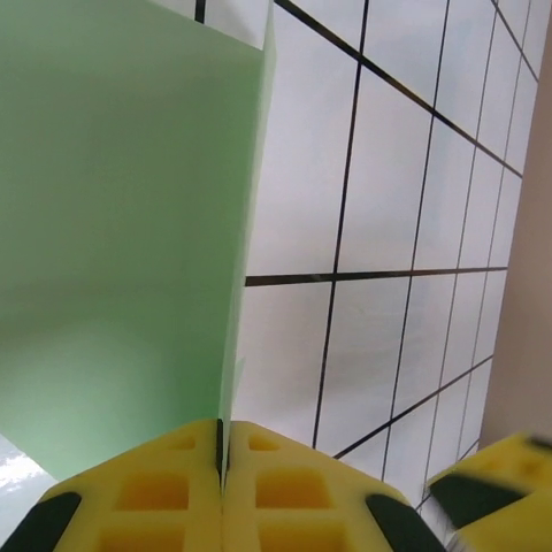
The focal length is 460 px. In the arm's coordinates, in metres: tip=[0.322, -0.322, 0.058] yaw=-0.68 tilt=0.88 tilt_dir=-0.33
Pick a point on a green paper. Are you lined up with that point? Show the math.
Green paper: pixel (99, 121)
Going straight down, the gripper lands at: (91, 381)
Offset right in the image ≈ 0.006 m
Offset up in the image ≈ 0.069 m
Image right, in the arm's axes = (cos(yaw), sin(yaw)) = (cos(-0.68), sin(-0.68)) = (0.778, -0.629)
Image up, in the arm's axes = (-sin(yaw), cos(yaw)) = (0.629, 0.778)
Move = offset right · image right + offset up · image up = 0.006 · (0.778, -0.629) + 0.069 · (0.629, 0.778) = (0.048, 0.050) m
Goal = tip + move = (0.322, -0.322) + (0.048, 0.050) = (0.370, -0.272) m
Length of the move = √(0.048² + 0.050²) = 0.069 m
Lined up (within 0.02 m)? 0.069 ≥ 0.02, so no
